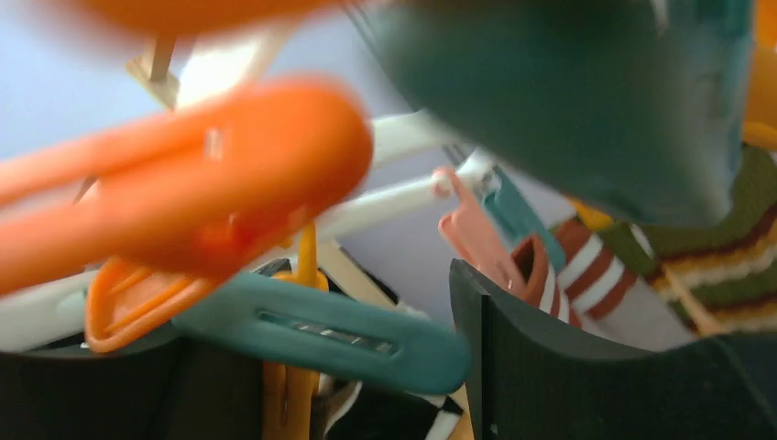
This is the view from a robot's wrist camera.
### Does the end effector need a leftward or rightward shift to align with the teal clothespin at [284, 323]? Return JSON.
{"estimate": "left"}

